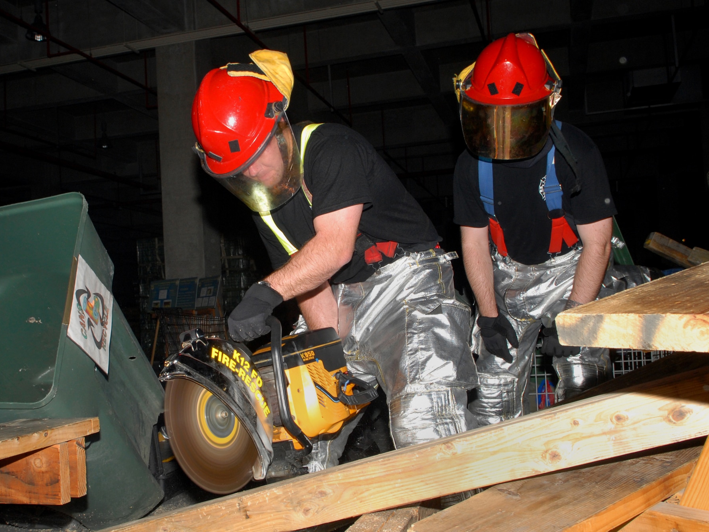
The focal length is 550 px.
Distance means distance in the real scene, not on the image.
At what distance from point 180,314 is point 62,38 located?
14.1 ft

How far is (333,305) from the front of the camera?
249 cm

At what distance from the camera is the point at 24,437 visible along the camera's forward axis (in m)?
1.43

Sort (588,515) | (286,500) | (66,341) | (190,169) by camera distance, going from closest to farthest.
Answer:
(588,515) → (286,500) → (66,341) → (190,169)

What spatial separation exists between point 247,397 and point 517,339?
65.2 inches

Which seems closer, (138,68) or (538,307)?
(538,307)

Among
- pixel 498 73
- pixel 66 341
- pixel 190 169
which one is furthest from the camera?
pixel 190 169

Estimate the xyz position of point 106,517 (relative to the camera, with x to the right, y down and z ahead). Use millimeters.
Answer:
(-1017, 1031, 2248)

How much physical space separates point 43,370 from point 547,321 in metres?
2.43

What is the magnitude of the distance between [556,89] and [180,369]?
2.01m

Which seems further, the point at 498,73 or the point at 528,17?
the point at 528,17

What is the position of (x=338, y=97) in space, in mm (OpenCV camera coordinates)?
(-312, -3200, 10511)

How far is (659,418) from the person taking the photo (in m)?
1.06

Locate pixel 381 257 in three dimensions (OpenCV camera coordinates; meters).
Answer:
(0.11, -0.04, 2.30)

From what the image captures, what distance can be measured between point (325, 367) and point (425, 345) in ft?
1.25

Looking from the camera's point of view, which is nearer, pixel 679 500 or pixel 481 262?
pixel 679 500

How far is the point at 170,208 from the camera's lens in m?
7.63

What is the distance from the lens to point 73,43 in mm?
7673

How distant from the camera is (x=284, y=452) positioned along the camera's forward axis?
1947 mm

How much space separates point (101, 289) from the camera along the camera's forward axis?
2226mm

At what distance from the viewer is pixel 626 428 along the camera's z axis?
107 centimetres

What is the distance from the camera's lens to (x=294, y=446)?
1933 mm

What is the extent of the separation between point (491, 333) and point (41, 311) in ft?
7.24
